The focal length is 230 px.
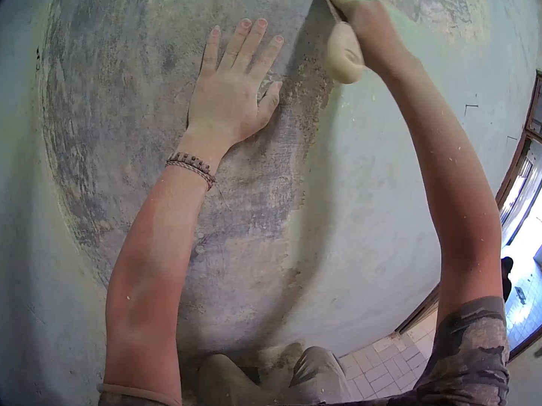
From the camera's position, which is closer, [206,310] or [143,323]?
[143,323]

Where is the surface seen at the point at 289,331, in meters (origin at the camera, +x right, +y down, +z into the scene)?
(0.060, 0.475, 0.751)

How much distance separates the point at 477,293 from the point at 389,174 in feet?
1.110

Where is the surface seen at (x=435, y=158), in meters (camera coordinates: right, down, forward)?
(0.150, -0.042, 0.170)

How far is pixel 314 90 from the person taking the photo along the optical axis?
29.6 centimetres

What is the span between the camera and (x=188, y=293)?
45.5 centimetres

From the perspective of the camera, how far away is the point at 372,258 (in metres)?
0.608

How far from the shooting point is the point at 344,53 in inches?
5.52

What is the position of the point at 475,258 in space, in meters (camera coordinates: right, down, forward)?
(0.186, 0.053, 0.145)

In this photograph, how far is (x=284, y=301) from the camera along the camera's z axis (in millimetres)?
586

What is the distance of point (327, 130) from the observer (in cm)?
33.8

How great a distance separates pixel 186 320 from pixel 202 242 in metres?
0.282

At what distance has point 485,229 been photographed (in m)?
0.140

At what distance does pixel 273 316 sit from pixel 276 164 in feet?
1.592

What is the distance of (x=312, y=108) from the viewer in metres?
0.311

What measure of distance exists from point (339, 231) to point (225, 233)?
24.7cm

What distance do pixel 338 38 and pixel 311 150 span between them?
211 millimetres

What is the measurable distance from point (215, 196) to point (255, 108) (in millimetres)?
152

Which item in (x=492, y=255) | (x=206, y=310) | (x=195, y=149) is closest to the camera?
(x=492, y=255)

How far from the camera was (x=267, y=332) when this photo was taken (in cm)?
68.8

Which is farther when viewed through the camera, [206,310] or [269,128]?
[206,310]

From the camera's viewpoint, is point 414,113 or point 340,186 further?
point 340,186

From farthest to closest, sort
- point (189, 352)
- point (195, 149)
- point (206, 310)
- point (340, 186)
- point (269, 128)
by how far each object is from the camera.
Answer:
point (189, 352) → point (206, 310) → point (340, 186) → point (269, 128) → point (195, 149)
